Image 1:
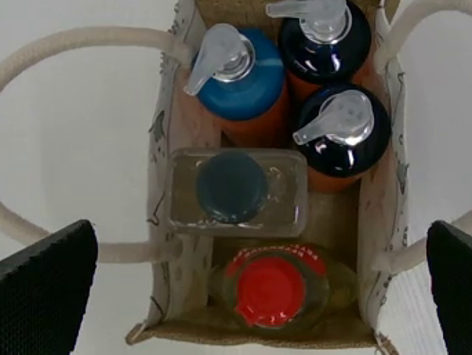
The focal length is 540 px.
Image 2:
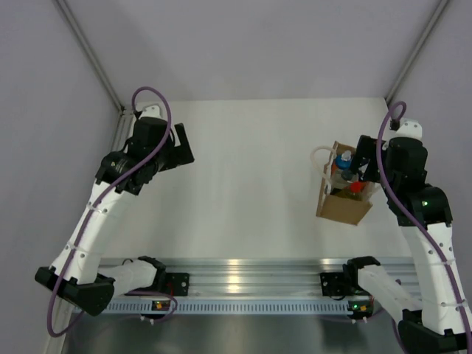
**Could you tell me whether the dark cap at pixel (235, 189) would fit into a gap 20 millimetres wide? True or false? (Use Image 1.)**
False.

